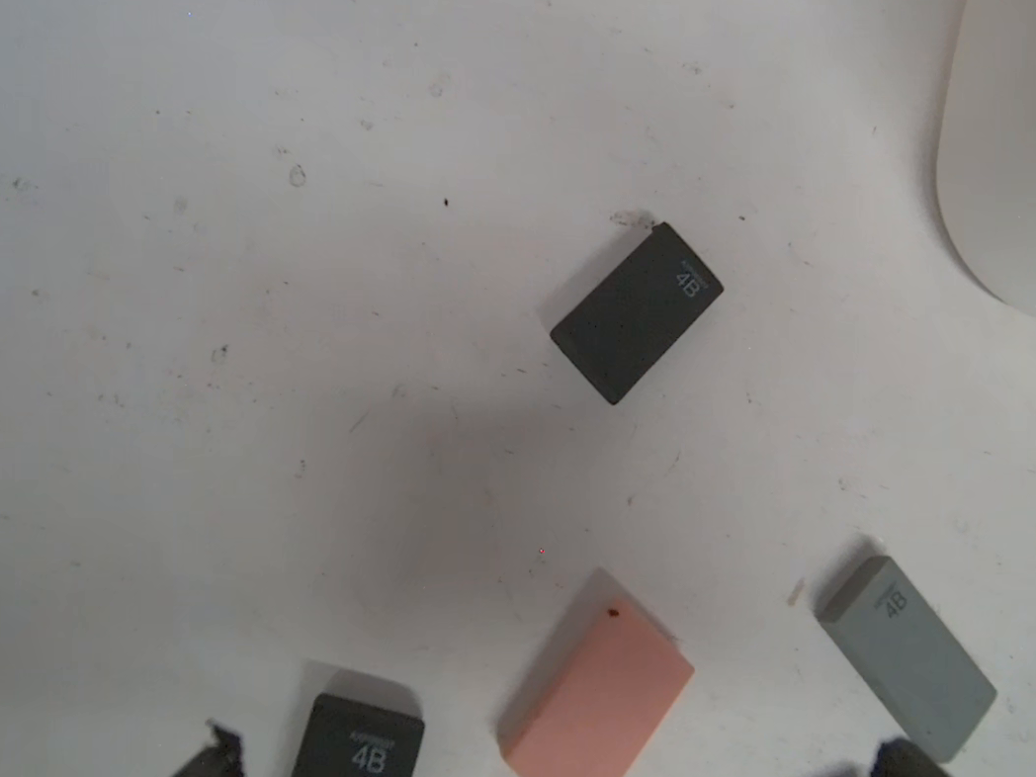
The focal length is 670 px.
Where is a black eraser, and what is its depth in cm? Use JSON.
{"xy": [635, 315], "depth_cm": 17.7}
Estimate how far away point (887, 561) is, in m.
0.179
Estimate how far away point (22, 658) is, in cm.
14.5
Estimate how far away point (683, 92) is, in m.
0.204
